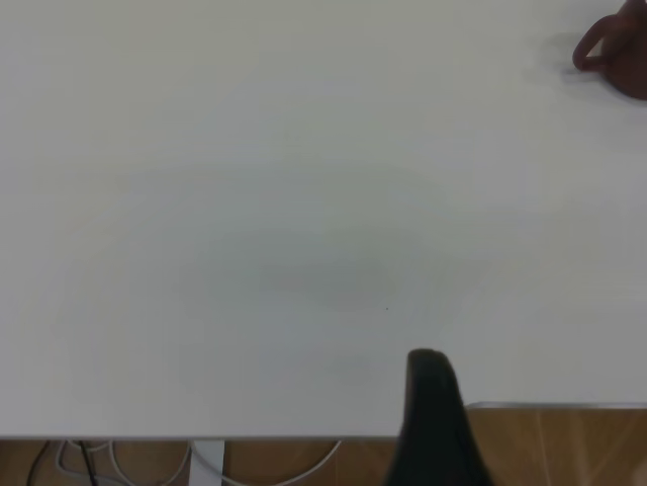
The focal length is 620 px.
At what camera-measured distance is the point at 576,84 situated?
0.583 m

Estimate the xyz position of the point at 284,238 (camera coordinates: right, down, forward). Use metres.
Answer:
(-0.038, -0.010, 0.513)

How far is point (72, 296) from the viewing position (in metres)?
0.490

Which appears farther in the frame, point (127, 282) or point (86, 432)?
point (127, 282)

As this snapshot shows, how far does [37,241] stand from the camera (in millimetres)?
510

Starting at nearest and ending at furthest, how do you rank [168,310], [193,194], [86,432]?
[86,432], [168,310], [193,194]

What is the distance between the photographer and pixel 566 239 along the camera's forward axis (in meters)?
0.515

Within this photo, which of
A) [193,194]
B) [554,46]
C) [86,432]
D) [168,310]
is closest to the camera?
[86,432]

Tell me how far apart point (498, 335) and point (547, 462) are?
2.967ft

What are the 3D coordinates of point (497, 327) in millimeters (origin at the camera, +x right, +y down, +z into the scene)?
(130, 60, 483)

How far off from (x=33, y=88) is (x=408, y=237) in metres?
0.370

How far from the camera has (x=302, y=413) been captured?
17.88 inches

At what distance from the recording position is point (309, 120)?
0.564 m

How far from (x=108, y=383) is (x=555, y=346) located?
1.106 feet

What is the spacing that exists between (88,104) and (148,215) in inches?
5.16

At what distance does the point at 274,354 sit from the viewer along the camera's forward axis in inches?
18.59

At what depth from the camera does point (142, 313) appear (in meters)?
0.485

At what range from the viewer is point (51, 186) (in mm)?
532

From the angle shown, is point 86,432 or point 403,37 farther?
point 403,37

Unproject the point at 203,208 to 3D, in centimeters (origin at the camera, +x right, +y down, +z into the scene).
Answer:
(-10.7, -3.6, 52.5)

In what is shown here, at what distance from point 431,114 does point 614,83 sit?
0.174 m

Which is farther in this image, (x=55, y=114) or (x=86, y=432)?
(x=55, y=114)

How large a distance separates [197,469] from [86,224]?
33.54 inches
